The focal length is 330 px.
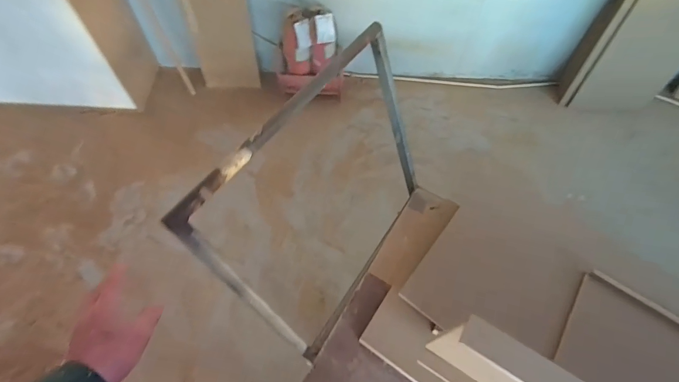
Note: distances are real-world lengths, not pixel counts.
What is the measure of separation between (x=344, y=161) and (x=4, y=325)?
163.8 centimetres

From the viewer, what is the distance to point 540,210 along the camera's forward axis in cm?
189.5

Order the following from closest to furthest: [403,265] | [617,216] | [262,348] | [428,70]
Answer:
[403,265] → [262,348] → [617,216] → [428,70]

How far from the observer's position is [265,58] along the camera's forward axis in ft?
6.942

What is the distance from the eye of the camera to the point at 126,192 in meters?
1.576

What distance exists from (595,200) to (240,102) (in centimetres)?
206.9

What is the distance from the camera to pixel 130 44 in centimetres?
194.1

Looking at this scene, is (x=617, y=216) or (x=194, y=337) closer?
(x=194, y=337)

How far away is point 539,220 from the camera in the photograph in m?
1.888

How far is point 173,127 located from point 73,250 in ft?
2.830

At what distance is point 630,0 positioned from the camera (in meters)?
1.759

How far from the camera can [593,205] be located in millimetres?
1674

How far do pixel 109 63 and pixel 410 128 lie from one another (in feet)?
5.888

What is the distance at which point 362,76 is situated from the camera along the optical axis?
7.375ft

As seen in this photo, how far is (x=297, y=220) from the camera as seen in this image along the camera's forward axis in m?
1.664

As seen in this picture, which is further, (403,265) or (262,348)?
(262,348)

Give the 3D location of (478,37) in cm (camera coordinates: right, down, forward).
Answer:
(88.3, -97.7, 212.5)

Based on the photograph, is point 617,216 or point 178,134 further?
point 178,134

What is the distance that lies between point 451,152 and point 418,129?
262 mm

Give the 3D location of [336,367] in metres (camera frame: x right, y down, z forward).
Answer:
(-0.007, 0.487, 0.921)

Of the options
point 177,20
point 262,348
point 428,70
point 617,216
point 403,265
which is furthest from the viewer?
point 428,70

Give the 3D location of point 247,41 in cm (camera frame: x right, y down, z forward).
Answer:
(-55.6, -89.7, 201.2)

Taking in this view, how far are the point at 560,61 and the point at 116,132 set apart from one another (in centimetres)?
280.0
